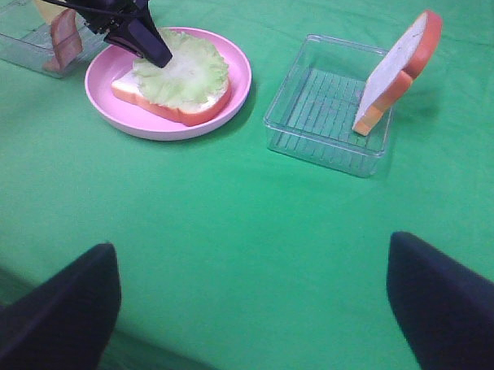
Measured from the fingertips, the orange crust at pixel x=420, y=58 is 362 mm away.
